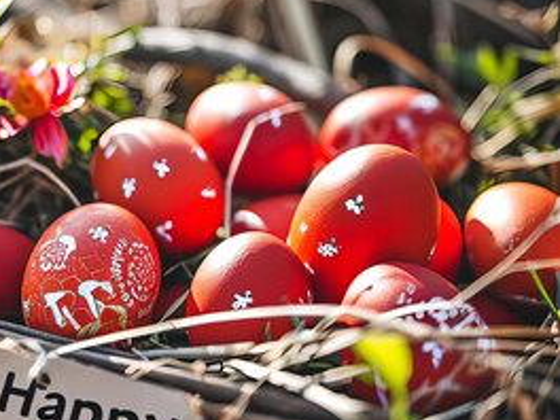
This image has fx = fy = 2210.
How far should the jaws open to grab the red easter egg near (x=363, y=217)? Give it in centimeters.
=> 4.2 centimeters.
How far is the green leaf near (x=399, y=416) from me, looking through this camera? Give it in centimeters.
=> 58.7 centimeters.
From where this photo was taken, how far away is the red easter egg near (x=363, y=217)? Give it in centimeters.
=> 71.0 centimeters.
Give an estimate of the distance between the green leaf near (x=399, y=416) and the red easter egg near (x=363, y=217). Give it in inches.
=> 5.2 inches.
